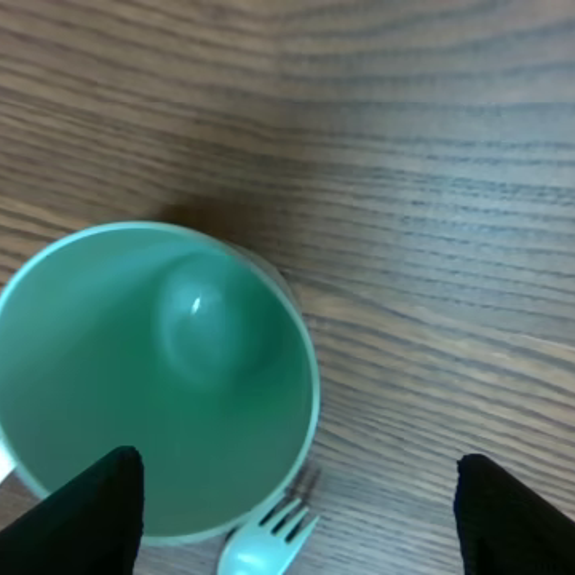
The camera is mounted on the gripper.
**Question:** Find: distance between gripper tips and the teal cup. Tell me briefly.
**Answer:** Looks like 10.7cm.

